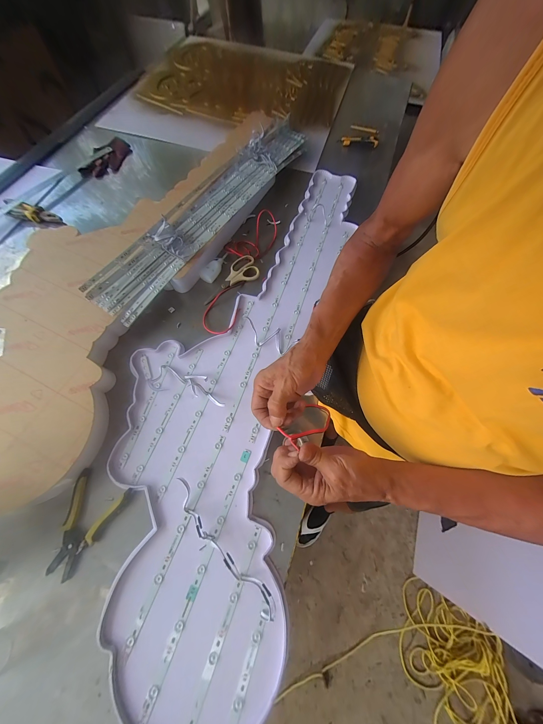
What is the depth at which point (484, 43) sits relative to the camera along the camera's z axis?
157mm

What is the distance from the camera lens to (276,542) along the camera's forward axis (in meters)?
0.433

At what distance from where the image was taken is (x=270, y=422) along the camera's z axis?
0.312 meters

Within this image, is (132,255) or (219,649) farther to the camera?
(132,255)

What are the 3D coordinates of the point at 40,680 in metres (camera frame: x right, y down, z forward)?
(-0.358, 0.492, 0.362)

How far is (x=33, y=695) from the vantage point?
0.356 metres

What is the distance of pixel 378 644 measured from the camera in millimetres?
961

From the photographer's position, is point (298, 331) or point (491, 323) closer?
point (491, 323)

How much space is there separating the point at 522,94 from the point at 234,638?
690 mm

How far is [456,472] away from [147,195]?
1352 mm

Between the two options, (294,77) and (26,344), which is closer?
(26,344)

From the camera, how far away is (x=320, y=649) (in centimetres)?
95.6

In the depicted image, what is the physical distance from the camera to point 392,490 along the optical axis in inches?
10.93

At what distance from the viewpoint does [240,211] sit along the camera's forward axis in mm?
711

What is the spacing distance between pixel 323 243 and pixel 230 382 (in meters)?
0.515

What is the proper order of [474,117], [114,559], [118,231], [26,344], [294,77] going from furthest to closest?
[294,77] > [118,231] > [26,344] > [114,559] > [474,117]

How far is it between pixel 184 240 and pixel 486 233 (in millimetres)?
655

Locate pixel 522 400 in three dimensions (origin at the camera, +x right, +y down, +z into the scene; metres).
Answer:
(0.212, 0.033, 0.198)

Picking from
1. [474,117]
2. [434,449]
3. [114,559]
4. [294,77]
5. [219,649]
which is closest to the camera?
[474,117]

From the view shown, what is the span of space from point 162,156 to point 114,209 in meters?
0.285

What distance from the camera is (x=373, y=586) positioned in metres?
1.042

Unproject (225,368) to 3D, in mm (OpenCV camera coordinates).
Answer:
(-110, 16, 556)

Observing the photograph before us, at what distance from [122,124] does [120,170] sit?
0.259 metres
